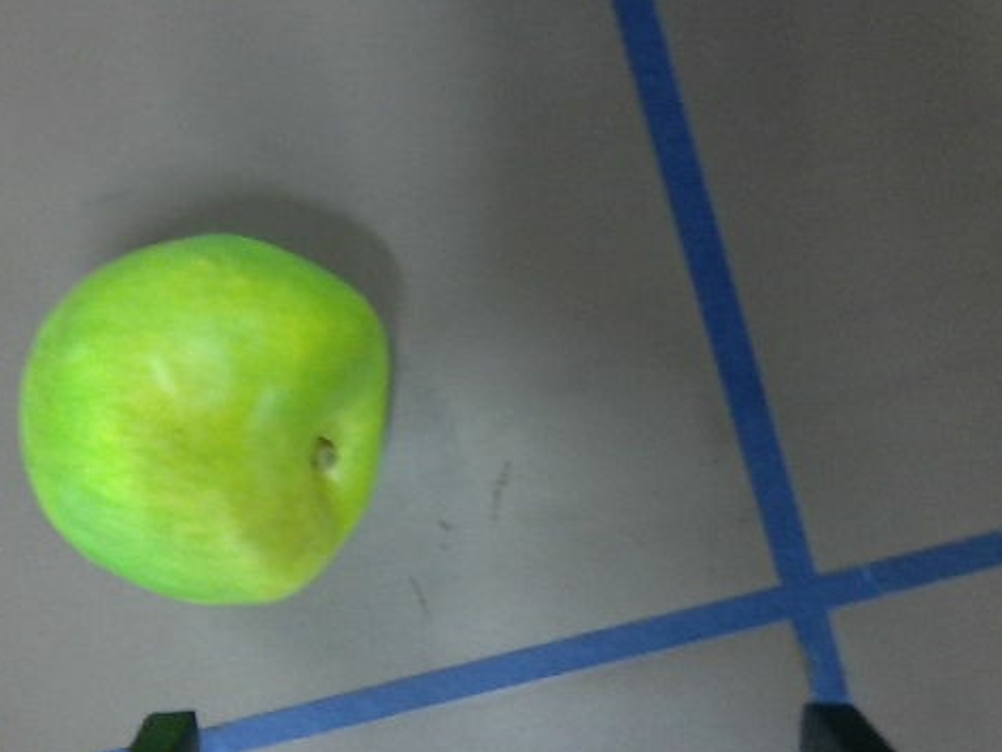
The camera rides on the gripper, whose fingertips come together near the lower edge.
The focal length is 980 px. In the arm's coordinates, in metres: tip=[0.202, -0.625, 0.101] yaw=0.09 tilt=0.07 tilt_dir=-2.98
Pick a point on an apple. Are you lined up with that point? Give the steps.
Apple: at (206, 381)
Going straight down, the gripper lands at: (492, 536)
Gap right in the picture: about -0.059 m
Gap up in the picture: about 0.052 m
Picture right, in the arm's axes = (cos(yaw), sin(yaw)) = (cos(0.09), sin(0.09)) = (0.996, 0.090)
Picture up, in the arm's axes = (-sin(yaw), cos(yaw)) = (-0.090, 0.996)
Move = gap right * picture right + gap up * picture up = -0.059 * (0.996, 0.090) + 0.052 * (-0.090, 0.996) = (-0.063, 0.046) m
New position = tip + move = (0.202, -0.625) + (-0.063, 0.046) = (0.139, -0.579) m
Length of the move = sqrt((-0.063)^2 + 0.046^2) = 0.078 m
Lined up (within 0.02 m)? 0.078 >= 0.02, so no
